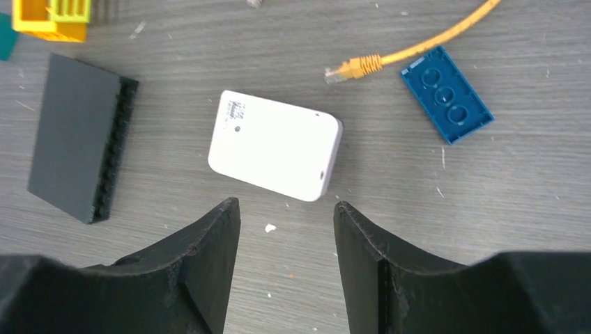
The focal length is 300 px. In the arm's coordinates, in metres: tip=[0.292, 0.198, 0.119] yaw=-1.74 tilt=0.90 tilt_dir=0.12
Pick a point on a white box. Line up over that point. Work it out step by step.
White box: pixel (276, 140)
Where the gripper would land: (324, 192)
Error right in the picture ≈ -0.038 m
Error up in the picture ≈ 0.039 m
Picture right, in the arm's axes = (cos(yaw), sin(yaw)) = (cos(-1.74), sin(-1.74)) = (-0.168, -0.986)
Picture up, in the arm's axes = (-sin(yaw), cos(yaw)) = (0.986, -0.168)
Move = error right * picture right + error up * picture up = -0.038 * (-0.168, -0.986) + 0.039 * (0.986, -0.168) = (0.045, 0.031) m
New position = tip + move = (0.292, 0.198) + (0.045, 0.031) = (0.337, 0.229) m
Length of the move = sqrt(0.045^2 + 0.031^2) = 0.055 m
Lined up to begin with (within 0.02 m)? 0.055 >= 0.02, so no
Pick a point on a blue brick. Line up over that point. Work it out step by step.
Blue brick: pixel (454, 107)
Where the gripper would land: (324, 192)
Error right in the picture ≈ 0.090 m
Error up in the picture ≈ 0.061 m
Picture right, in the arm's axes = (cos(yaw), sin(yaw)) = (cos(-1.74), sin(-1.74)) = (-0.168, -0.986)
Picture up, in the arm's axes = (-sin(yaw), cos(yaw)) = (0.986, -0.168)
Move = error right * picture right + error up * picture up = 0.090 * (-0.168, -0.986) + 0.061 * (0.986, -0.168) = (0.045, -0.099) m
New position = tip + move = (0.292, 0.198) + (0.045, -0.099) = (0.337, 0.099) m
Length of the move = sqrt(0.045^2 + (-0.099)^2) = 0.109 m
Lined up to begin with (within 0.02 m)? 0.109 >= 0.02, so no
